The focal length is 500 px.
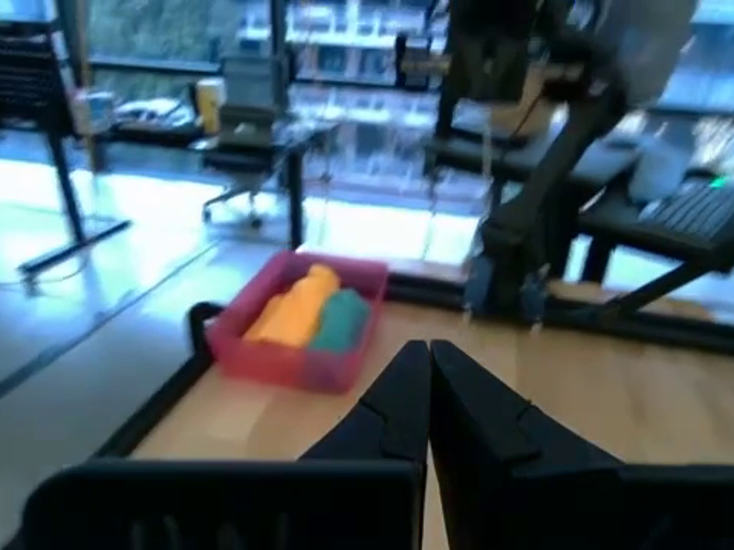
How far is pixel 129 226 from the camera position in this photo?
129.32 inches

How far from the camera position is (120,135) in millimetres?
2194

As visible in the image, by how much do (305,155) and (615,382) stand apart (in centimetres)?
193.0

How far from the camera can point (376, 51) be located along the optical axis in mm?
3155

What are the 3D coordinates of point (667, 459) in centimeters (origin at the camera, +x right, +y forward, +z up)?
(32.5, 51.7, -19.9)

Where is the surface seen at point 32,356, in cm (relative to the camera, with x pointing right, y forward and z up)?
(-134.9, 203.1, -33.1)

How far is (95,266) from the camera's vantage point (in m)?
2.777

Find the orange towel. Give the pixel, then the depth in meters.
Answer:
(291,310), 0.690 meters

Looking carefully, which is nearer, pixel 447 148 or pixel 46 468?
pixel 447 148

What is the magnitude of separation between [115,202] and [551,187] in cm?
365.4

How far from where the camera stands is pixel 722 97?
9.404 ft

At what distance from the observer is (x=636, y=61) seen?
1042 millimetres

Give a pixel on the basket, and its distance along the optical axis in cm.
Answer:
(274, 367), 59.9 cm

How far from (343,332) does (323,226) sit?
8.470ft

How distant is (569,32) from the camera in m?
0.458

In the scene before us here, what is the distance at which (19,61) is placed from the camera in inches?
82.49

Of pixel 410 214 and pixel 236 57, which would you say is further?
pixel 410 214

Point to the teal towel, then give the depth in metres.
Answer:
(340, 320), 0.664 metres

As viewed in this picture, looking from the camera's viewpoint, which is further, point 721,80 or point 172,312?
point 721,80

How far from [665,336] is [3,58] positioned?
2592 millimetres
